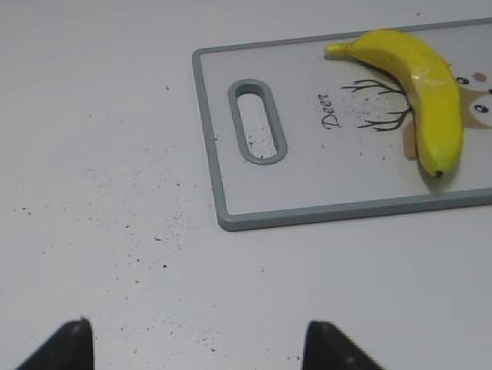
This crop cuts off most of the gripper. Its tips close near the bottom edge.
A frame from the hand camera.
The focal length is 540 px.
(1) how far ahead along the gripper direction is the cutting board at (309,138)
Report lengths in inches. Just the number.
Solution: 13.9
(2) Quick one: is the cutting board at (309,138) leftward of the tool tip?
Solution: No.
